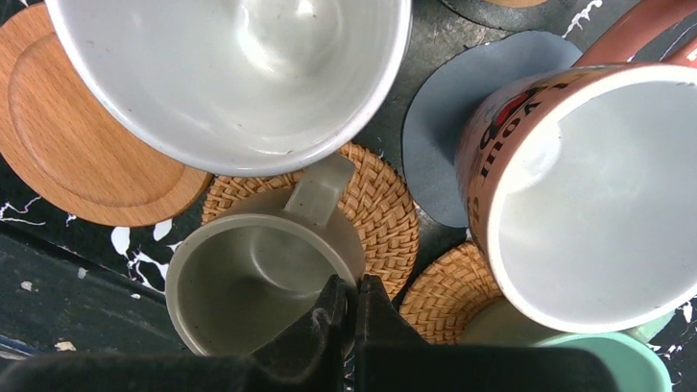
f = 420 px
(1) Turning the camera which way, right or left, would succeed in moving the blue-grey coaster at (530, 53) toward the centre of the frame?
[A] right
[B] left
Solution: A
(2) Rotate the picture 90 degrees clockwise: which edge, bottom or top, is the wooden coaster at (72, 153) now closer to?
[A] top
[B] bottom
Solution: A
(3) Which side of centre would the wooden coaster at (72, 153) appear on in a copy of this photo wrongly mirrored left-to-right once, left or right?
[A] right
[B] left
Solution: A
